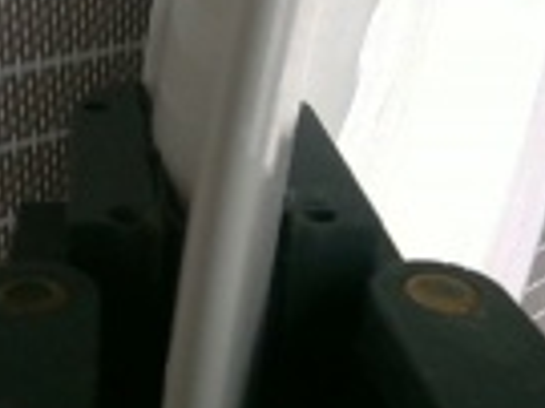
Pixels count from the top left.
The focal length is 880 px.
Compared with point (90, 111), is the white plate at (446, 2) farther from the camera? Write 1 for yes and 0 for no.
1

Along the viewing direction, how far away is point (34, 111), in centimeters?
13.8 centimeters.

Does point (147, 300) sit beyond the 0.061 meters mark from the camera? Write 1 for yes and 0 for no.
1

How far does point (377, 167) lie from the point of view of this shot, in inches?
7.8 inches.

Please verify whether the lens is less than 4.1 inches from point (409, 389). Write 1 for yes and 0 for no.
1

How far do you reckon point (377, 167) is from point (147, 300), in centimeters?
12.5 centimeters.

